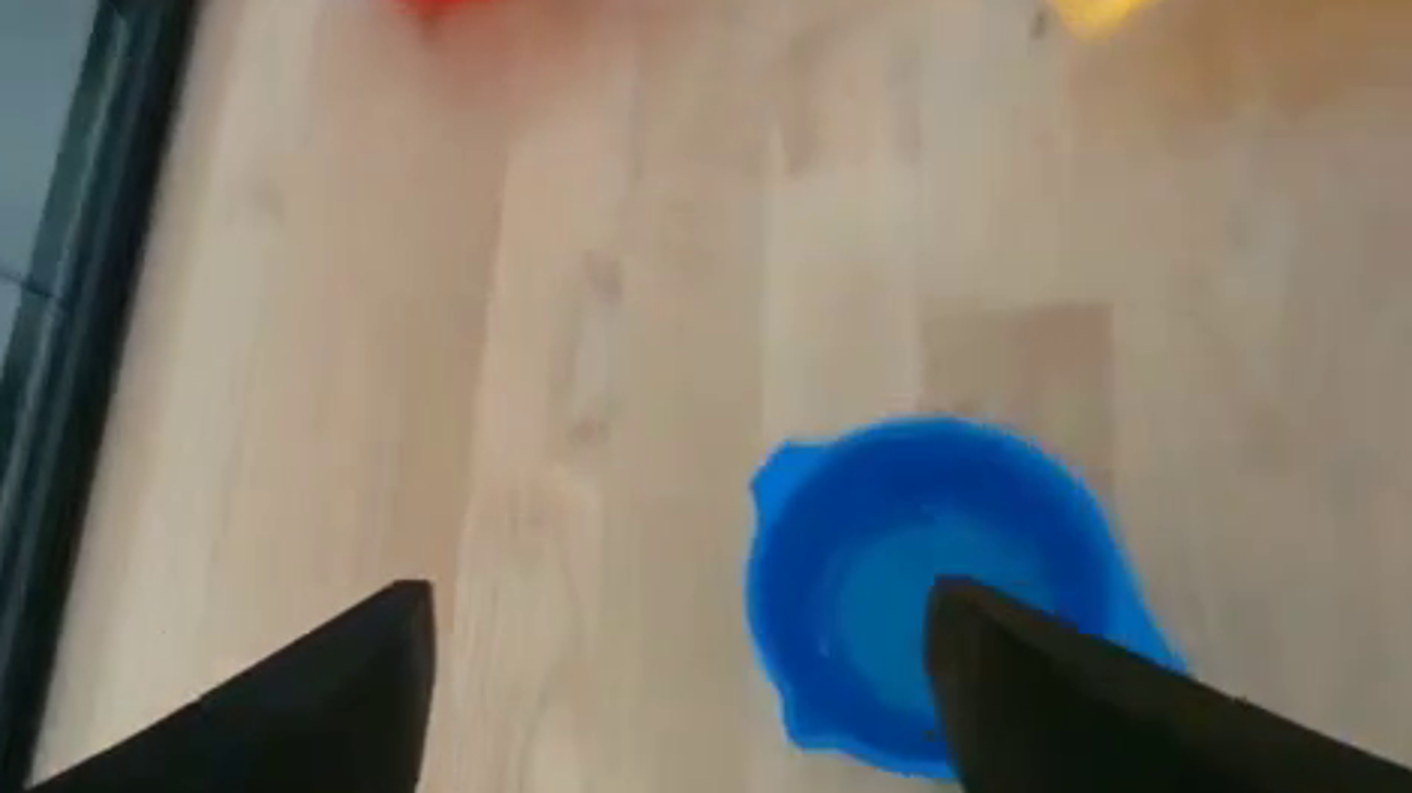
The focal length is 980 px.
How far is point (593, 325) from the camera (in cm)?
30.8
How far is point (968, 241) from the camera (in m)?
0.28
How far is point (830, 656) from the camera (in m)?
0.24
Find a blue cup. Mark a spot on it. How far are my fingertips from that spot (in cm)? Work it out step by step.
Where the fingertips would meet: pixel (696, 633), depth ≈ 11.0 cm
Blue cup: pixel (920, 500), depth ≈ 24.0 cm
Ahead = object depth - fingertip depth = 24.0 - 11.0 = 13.0 cm
Right of the fingertips ≈ 6.8 cm
Down from the fingertips ≈ -1.0 cm
Distance = √(ahead² + right² + down²) = √(13.0² + 6.8² + (-1.0)²) = 14.7 cm
